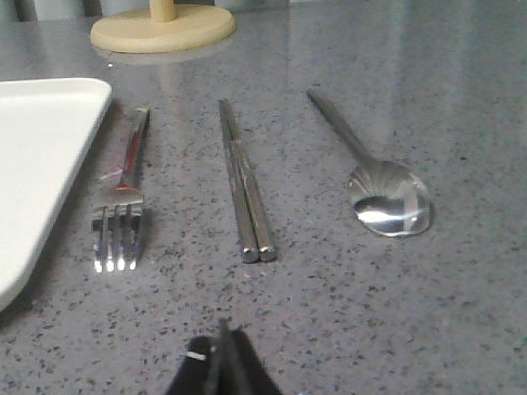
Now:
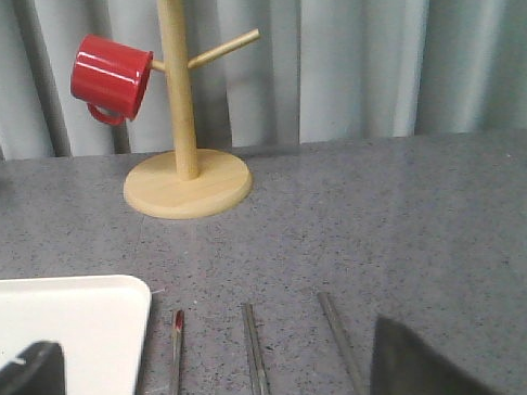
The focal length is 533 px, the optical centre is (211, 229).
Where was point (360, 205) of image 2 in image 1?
[356, 35]
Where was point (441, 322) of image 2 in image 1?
[451, 103]
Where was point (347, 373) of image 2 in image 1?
[340, 142]
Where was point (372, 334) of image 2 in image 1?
[370, 115]
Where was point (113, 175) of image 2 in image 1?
[81, 30]
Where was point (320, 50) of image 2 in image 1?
out of view
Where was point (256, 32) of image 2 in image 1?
out of view
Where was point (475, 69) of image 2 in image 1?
out of view
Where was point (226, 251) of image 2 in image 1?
[202, 70]
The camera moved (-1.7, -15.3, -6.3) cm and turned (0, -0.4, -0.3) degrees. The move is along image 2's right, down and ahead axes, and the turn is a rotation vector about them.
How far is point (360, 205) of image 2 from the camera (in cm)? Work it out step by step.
In image 1: (356, 35)
Lens distortion: small
Without the rotation = (356, 35) rotated by (0, 0.4, 0.3) degrees = (361, 35)
Parallax in y = 35 - 205 = -170 px
Pixels from centre = 35 - 229 = -194 px
Depth = (focal length · move down - pixels from centre · move ahead) / parallax = (533 · (-15.3) - (-194) · (-6.3)) / (-170) = (-8154.9 - 1222.2) / (-170) = -9377.1 / (-170) = 55.2 cm
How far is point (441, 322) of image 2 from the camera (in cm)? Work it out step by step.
In image 1: (451, 103)
Lens distortion: small
Without the rotation = (451, 103) rotated by (0, 0.4, 0.3) degrees = (456, 104)
Parallax in y = 104 - 322 = -218 px
Pixels from centre = 104 - 229 = -125 px
Depth = (focal length · move down - pixels from centre · move ahead) / parallax = (533 · (-15.3) - (-125) · (-6.3)) / (-218) = (-8154.9 - 787.5) / (-218) = -8942.4 / (-218) = 41.0 cm
